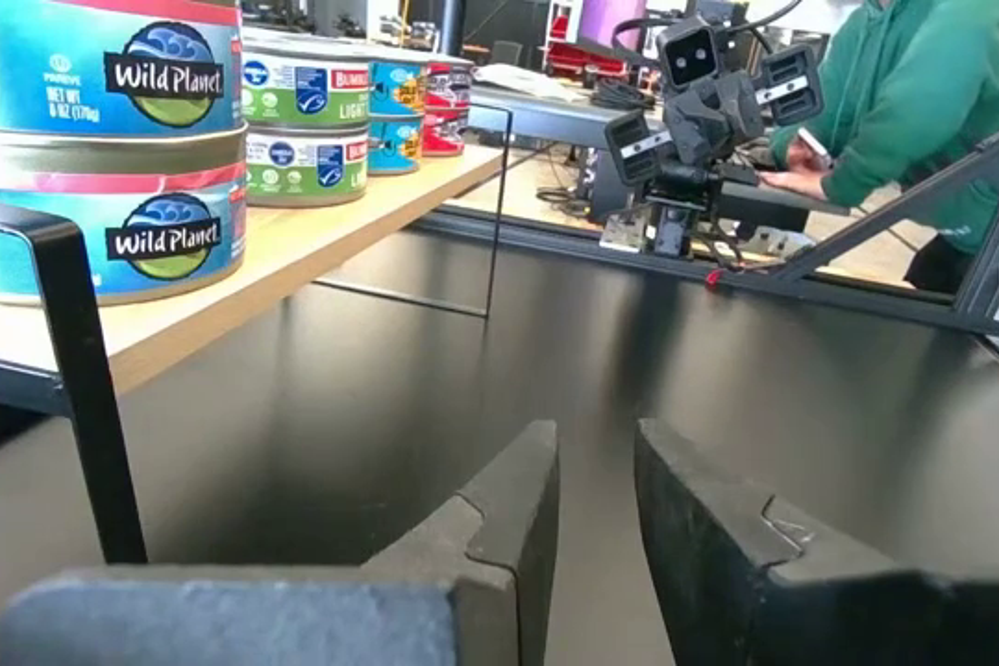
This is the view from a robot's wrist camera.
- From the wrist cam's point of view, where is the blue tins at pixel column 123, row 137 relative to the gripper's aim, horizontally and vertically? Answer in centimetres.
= 11.7 left, 5.2 up
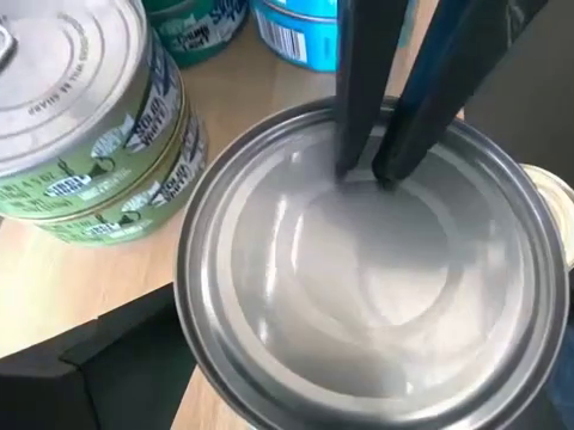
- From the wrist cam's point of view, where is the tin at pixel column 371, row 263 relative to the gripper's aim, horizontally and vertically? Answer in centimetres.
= 0.1 right, 1.1 up
